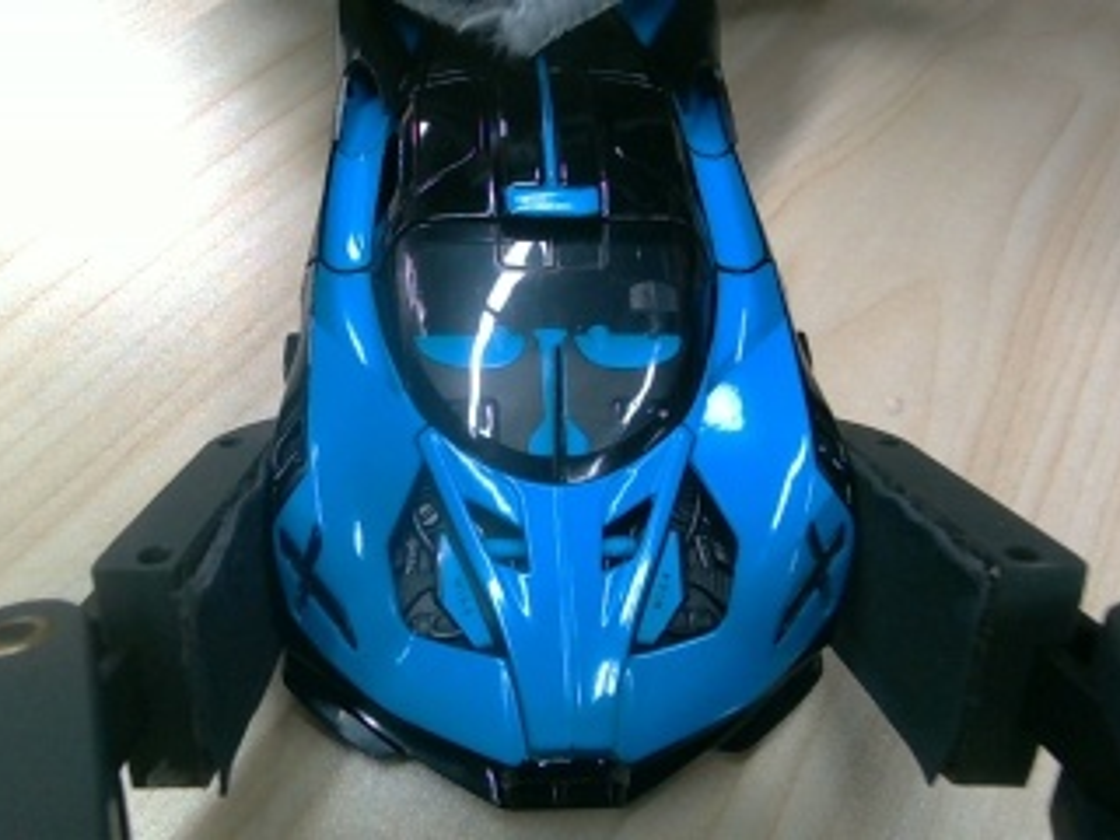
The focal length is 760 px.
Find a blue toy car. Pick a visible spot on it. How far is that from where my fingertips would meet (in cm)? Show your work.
Where the fingertips would meet: pixel (541, 470), depth ≈ 11.4 cm
Blue toy car: pixel (561, 505), depth ≈ 7.6 cm
Forward = object depth - fingertip depth = 7.6 - 11.4 = -3.8 cm
Right of the fingertips ≈ -0.1 cm
Down from the fingertips ≈ 0.1 cm
Total distance = √(forward² + right² + down²) = √((-3.8)² + (-0.1)² + 0.1²) = 3.8 cm
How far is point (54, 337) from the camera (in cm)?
12.6
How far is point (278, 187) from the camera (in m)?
0.143
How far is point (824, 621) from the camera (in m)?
0.076
